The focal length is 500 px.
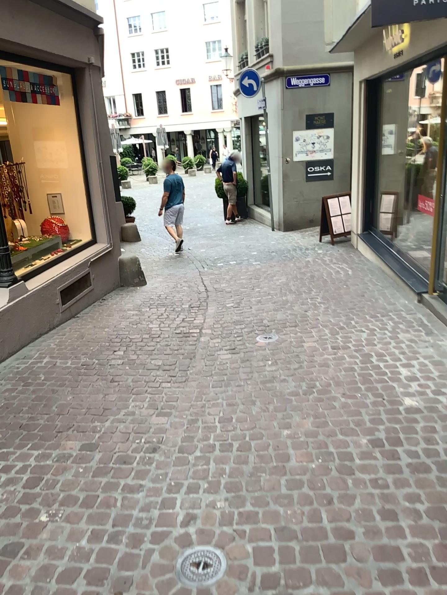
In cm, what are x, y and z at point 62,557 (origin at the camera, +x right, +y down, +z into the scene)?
(-66, 111, 206)

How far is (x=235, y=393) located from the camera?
11.5 ft

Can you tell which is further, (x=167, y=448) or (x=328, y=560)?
(x=167, y=448)

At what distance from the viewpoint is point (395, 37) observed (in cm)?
310

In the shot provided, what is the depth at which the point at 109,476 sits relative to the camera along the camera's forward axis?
2.59m

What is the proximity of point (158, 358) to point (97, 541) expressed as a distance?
2146 millimetres

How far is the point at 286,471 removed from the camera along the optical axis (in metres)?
2.53

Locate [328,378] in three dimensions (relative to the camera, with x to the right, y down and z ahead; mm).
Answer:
(766, 637, 3584)

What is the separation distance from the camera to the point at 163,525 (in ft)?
7.29

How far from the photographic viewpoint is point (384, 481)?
2396 millimetres

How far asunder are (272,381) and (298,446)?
91 centimetres

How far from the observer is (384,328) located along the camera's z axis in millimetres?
4492

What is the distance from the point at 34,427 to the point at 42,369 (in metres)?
1.00

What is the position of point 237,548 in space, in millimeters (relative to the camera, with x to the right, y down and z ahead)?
(62, 1068, 2049)

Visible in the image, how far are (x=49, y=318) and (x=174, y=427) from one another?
2.35 metres

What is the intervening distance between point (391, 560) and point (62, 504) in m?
1.49

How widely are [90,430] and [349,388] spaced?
1.73 meters

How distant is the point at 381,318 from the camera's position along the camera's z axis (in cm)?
472

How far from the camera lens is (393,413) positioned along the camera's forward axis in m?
3.02
